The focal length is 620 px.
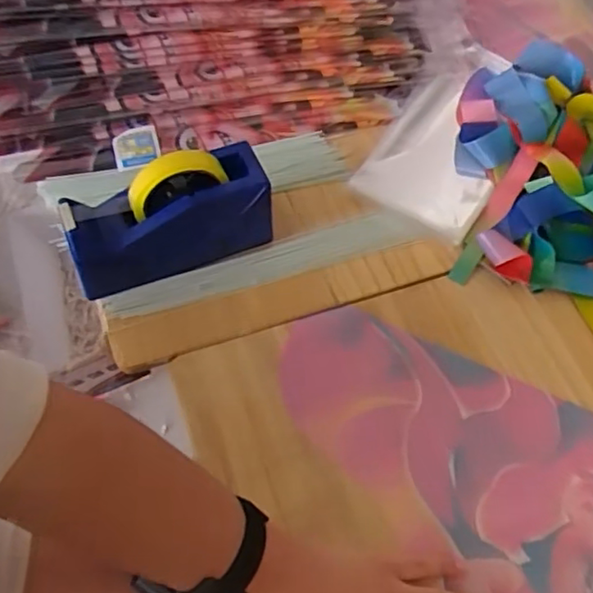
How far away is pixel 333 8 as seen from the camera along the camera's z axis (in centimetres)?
75.0

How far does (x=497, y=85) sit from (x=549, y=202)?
191 mm

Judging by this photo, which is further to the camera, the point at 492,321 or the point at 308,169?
the point at 308,169

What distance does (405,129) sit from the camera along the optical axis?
2.443 feet

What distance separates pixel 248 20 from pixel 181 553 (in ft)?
1.94

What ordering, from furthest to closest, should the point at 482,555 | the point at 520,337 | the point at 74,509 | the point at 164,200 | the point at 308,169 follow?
the point at 308,169 > the point at 520,337 > the point at 164,200 > the point at 482,555 > the point at 74,509

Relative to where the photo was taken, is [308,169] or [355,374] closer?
[355,374]

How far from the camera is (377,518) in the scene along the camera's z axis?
0.53 meters

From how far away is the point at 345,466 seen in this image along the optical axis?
0.56m

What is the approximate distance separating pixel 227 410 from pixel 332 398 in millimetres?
101

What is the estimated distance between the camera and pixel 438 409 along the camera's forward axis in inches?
23.27

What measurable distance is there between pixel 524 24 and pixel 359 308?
0.54m

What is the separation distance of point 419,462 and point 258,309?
21.6 centimetres

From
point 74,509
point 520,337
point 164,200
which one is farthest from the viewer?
point 520,337

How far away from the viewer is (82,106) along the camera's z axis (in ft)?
2.29

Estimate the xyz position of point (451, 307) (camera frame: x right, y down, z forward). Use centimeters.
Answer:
(16.6, 1.2, 65.8)

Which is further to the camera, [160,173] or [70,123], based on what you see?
[70,123]

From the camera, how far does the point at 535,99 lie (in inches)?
29.35

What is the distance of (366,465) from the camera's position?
561 millimetres

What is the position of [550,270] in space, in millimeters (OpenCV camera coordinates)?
(276, -28, 669)

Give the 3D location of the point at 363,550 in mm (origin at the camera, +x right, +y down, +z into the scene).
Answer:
(55, 211, 511)

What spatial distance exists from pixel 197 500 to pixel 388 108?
55.7 cm

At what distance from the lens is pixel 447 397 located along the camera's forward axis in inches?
23.47
